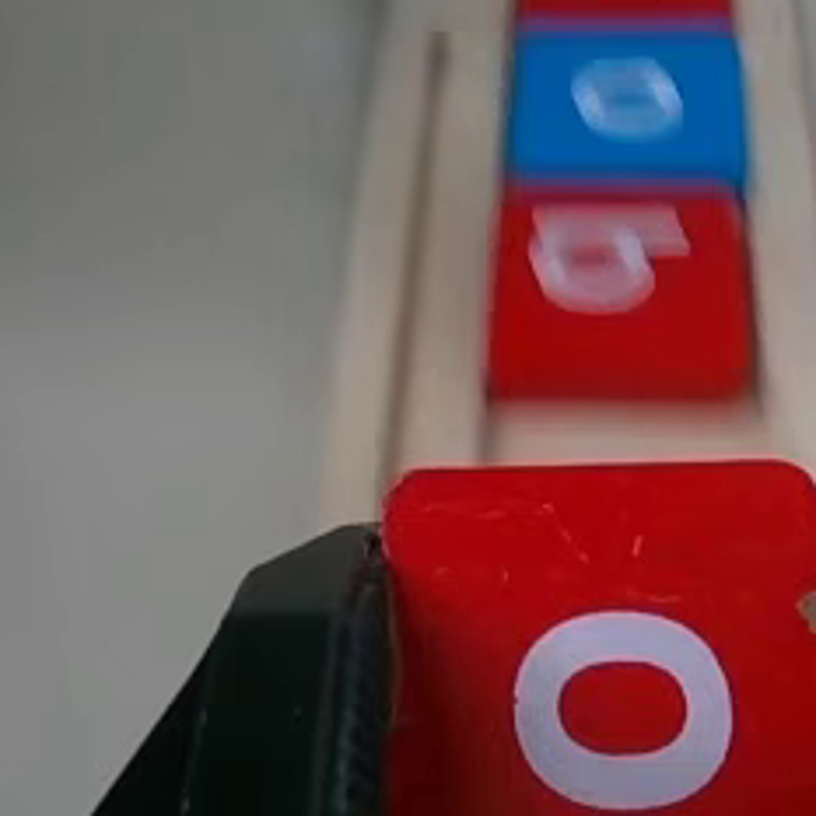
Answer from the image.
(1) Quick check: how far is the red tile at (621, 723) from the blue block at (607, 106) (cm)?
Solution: Approx. 11.8 centimeters
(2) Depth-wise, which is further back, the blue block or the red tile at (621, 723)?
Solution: The blue block
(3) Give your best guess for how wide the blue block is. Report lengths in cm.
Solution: Approx. 3.2 centimeters
